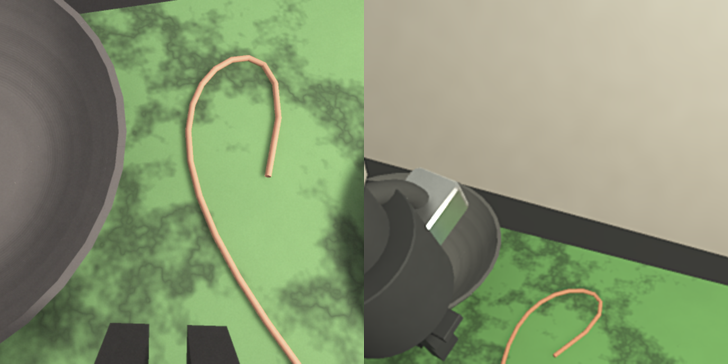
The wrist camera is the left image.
Report the depth value at the bowl seen at (8, 164).
148 mm.
Depth estimate for point (334, 313), please.
150 mm.
Compute the depth of point (136, 53) in camera coordinates.
179 mm.
